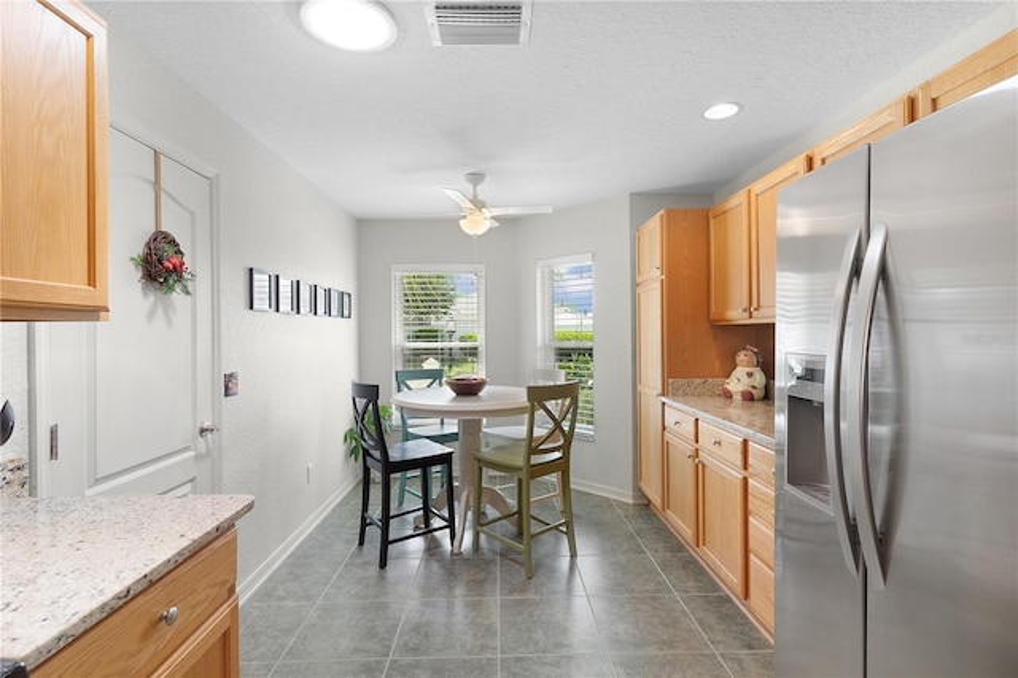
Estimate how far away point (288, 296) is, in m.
3.033
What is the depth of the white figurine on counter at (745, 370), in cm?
310.5
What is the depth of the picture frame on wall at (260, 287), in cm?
270.0
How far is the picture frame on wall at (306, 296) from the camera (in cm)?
335.5
